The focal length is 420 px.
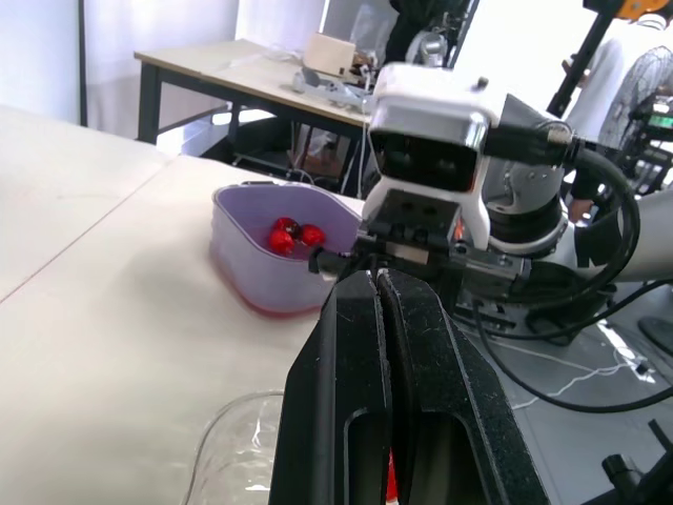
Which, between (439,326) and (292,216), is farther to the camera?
(292,216)

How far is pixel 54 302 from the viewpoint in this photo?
1.103 ft

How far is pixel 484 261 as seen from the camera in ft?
0.562

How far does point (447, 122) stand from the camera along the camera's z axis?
13.8 cm

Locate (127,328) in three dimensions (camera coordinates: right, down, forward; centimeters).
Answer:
(-17.2, 6.2, 33.5)

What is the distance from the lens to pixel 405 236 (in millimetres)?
172

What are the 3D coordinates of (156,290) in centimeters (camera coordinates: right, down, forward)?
(-16.9, 3.6, 38.2)

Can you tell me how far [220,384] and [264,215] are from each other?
22.6cm

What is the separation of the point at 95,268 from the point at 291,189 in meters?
0.224

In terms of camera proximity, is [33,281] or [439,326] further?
[33,281]

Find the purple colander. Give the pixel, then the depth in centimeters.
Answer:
(248, 262), 36.8 centimeters

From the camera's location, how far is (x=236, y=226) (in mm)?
371

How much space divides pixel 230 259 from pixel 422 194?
249 mm

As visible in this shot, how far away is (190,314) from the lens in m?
0.369

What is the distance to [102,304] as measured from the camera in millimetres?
349

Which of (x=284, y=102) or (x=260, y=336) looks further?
(x=284, y=102)

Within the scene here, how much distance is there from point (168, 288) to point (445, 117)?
32.9cm

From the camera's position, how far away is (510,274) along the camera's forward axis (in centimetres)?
17.0
